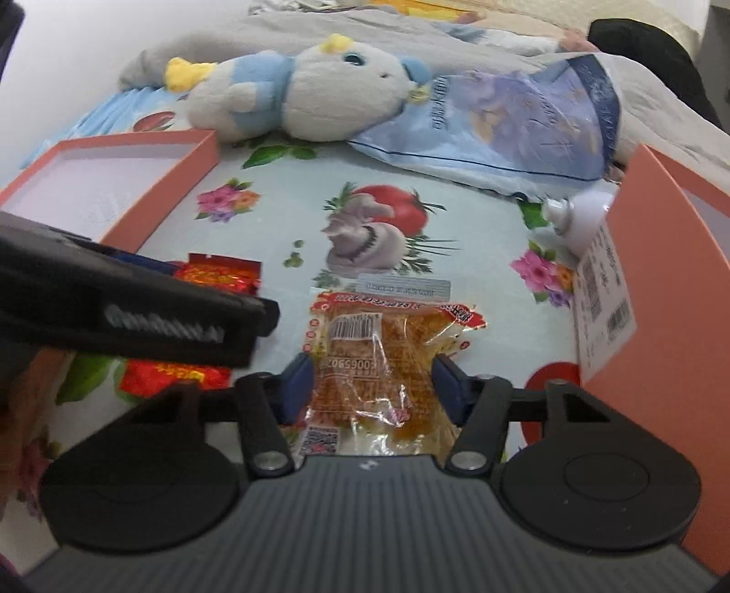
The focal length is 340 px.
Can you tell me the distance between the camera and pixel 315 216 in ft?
0.81

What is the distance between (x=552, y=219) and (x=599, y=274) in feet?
0.22

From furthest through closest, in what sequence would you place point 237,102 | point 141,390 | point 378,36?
point 378,36, point 237,102, point 141,390

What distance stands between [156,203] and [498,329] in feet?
0.85

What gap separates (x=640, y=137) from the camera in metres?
0.33

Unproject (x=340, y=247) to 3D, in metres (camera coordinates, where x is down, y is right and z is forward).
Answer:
(-0.024, -0.020, 0.227)

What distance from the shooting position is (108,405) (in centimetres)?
13.4

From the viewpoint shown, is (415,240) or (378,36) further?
(378,36)

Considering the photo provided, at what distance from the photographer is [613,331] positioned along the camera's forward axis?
0.465 ft

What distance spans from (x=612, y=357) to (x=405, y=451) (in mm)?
113

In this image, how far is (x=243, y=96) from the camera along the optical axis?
25.4 centimetres

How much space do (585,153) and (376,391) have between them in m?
0.25

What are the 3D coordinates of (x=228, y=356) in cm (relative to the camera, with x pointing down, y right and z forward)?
(2.2, -4.1, 9.0)

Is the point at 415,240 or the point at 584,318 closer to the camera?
the point at 584,318

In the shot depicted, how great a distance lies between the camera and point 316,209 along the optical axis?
252 mm

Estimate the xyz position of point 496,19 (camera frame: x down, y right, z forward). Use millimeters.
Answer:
(-728, 348, 678)

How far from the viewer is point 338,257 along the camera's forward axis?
0.22m

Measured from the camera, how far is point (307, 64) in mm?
262

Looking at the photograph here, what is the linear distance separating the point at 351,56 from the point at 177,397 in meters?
0.30

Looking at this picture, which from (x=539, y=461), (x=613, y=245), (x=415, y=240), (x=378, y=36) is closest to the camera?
(x=539, y=461)

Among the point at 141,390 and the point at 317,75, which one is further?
the point at 317,75

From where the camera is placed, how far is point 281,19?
1.506 feet

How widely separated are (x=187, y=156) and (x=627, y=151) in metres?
0.52
